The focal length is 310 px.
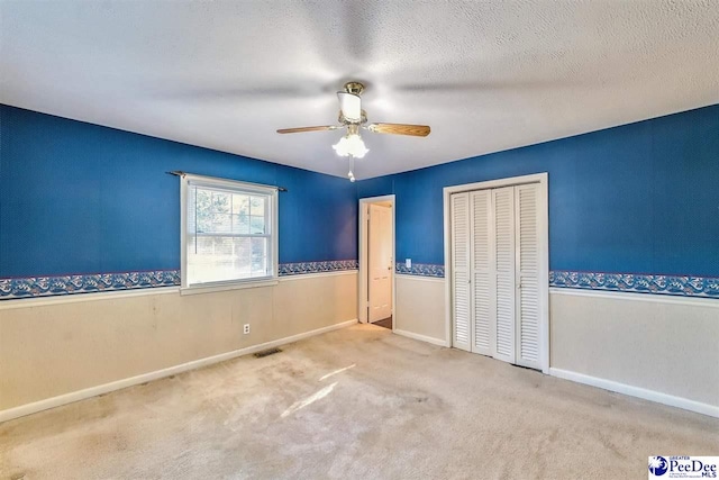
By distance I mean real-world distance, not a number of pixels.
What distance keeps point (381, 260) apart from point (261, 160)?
2618mm

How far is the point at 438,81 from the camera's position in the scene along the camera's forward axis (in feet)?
6.88

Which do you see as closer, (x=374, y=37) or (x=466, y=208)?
(x=374, y=37)

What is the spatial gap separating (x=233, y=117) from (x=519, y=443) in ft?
10.7

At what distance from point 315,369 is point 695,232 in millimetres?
3600

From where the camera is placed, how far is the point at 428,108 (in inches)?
98.6

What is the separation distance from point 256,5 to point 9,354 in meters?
3.14

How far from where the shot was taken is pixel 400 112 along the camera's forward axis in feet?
8.43

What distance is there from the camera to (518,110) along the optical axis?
2557 mm

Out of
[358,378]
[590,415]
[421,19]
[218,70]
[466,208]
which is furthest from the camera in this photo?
[466,208]

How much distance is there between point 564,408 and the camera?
8.41ft

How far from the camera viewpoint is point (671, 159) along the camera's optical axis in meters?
2.64

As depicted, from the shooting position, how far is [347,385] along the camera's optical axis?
9.86 ft

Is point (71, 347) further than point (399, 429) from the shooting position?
Yes

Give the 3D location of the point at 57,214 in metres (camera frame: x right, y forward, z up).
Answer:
(-2.53, 2.64, 0.22)

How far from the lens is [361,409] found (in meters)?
2.55

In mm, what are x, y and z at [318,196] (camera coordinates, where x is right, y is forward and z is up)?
(-612, 4699, 654)

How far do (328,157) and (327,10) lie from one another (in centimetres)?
245

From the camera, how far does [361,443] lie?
213cm

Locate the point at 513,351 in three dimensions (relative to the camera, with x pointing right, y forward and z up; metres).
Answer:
(1.74, 3.55, -1.25)

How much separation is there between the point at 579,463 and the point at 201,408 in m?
2.71

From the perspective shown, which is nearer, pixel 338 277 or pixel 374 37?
pixel 374 37

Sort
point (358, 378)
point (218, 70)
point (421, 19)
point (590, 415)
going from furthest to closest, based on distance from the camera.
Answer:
point (358, 378) > point (590, 415) > point (218, 70) > point (421, 19)
